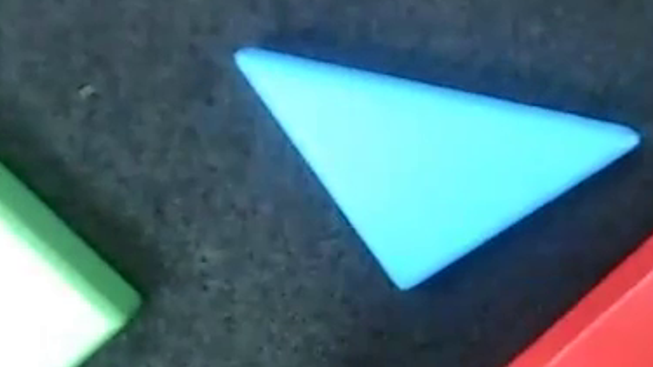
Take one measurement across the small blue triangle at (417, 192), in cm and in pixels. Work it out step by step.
Actual size ≈ 2.4 cm
Edge pixels: (398, 283), (440, 88)
Apparent size = sqrt((440 - 398)^2 + (283 - 88)^2) = 199 px
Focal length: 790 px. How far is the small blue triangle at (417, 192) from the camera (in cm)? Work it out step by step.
Depth = focal length * actual size / apparent size = 790 * 2.4 / 199 = 9.5 cm
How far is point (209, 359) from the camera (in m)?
0.11
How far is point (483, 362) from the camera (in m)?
0.11
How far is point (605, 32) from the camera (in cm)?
9.6
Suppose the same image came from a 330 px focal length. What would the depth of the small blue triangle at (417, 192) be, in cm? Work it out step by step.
Depth = focal length * actual size / apparent size = 330 * 2.4 / 199 = 4.0 cm
